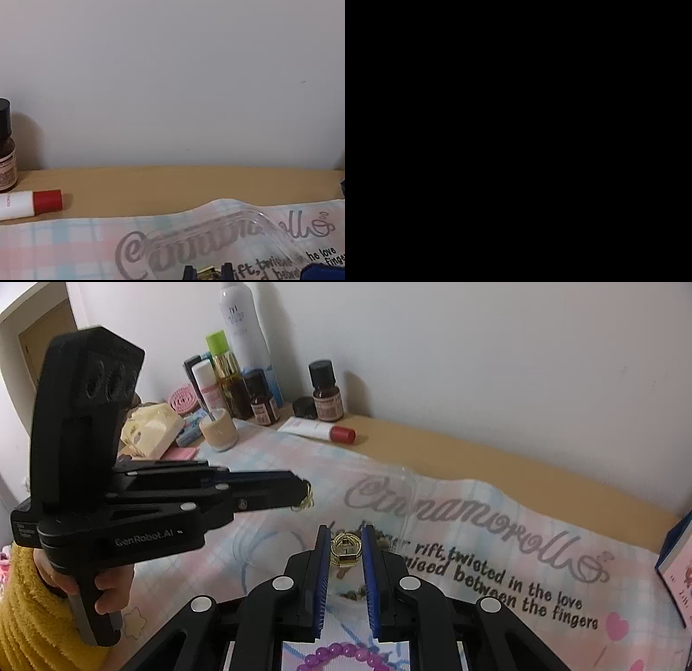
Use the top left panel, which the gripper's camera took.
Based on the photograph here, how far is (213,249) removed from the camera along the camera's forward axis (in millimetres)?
230

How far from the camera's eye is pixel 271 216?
0.296 m

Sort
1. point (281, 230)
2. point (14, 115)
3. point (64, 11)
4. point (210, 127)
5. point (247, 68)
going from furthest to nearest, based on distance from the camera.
1. point (210, 127)
2. point (247, 68)
3. point (281, 230)
4. point (14, 115)
5. point (64, 11)

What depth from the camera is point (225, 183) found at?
1.096 feet

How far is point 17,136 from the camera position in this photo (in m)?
0.263

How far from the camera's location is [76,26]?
0.235m

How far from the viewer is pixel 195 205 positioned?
0.934 feet

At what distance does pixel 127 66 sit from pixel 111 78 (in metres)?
0.020

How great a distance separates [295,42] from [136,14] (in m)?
0.198

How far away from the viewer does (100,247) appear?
207 millimetres

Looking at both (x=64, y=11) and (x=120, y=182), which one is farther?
(x=120, y=182)

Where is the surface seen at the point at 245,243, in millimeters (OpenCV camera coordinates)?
(65, 91, 231)

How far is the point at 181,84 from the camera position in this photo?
306 millimetres

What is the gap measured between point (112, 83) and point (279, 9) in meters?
0.204

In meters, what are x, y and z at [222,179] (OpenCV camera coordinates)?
(0.061, 0.048, 0.341)

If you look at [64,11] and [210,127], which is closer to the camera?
[64,11]

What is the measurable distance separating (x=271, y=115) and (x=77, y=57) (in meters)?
0.261

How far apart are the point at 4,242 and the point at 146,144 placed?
0.191m

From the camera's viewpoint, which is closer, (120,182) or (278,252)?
(278,252)

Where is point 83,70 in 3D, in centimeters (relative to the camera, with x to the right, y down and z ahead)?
(-8.6, -7.0, 26.0)

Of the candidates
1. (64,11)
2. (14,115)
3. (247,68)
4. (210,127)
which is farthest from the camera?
(210,127)

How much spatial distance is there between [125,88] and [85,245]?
15.8 centimetres

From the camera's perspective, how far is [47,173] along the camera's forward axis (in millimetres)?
275
